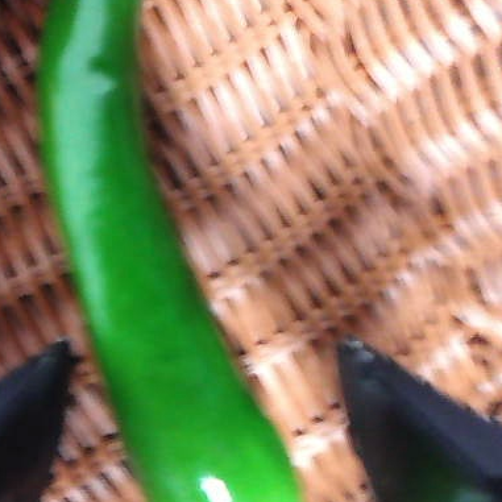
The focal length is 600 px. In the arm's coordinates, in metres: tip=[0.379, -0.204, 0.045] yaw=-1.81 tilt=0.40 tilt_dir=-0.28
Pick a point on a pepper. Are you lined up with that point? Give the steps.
Pepper: pixel (129, 277)
Where the gripper would land: (210, 380)
Offset right in the picture ≈ -0.016 m
Offset up in the picture ≈ 0.022 m
Picture right, in the arm's axes = (cos(yaw), sin(yaw)) = (cos(-1.81), sin(-1.81)) = (-0.237, -0.972)
Picture up, in the arm's axes = (-sin(yaw), cos(yaw)) = (0.972, -0.237)
Move = offset right × picture right + offset up × picture up = -0.016 × (-0.237, -0.972) + 0.022 × (0.972, -0.237) = (0.025, 0.010) m
Goal = tip + move = (0.379, -0.204) + (0.025, 0.010) = (0.404, -0.194) m
Length of the move = √(0.025² + 0.010²) = 0.027 m
Lined up (within 0.02 m)? 0.027 ≥ 0.02, so no
